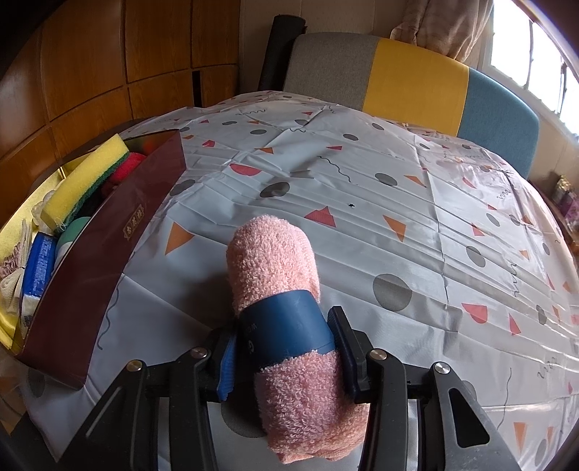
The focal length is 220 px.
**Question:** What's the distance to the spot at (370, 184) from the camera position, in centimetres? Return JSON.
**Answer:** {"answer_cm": 23.8}

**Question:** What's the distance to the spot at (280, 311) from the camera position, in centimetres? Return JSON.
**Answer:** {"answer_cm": 8.8}

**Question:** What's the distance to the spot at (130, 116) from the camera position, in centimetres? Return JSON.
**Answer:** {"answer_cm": 66.3}

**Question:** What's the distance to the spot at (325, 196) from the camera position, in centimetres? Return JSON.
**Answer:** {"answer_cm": 21.0}

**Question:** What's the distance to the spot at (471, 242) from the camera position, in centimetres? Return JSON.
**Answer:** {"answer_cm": 18.9}

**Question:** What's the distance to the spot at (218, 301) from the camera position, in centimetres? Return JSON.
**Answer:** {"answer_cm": 12.7}

